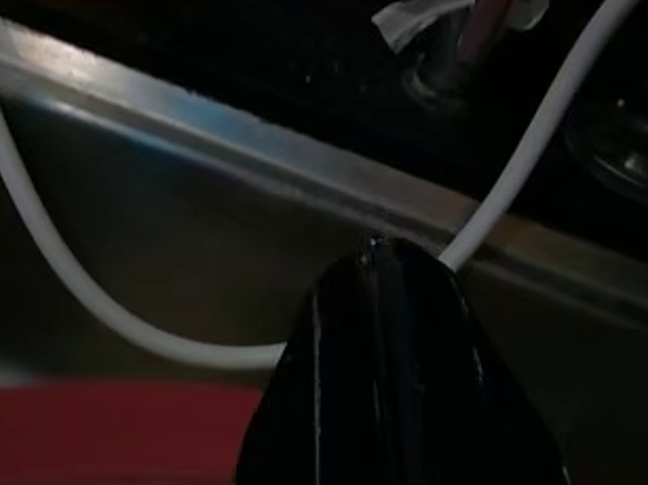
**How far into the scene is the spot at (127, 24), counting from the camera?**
40.8 centimeters

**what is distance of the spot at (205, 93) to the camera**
39.6 centimeters

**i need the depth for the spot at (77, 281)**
38.8 centimeters

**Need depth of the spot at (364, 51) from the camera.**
44.3 centimeters

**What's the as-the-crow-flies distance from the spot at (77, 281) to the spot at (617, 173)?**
26.0 centimeters

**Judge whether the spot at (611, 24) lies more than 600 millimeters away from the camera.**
no

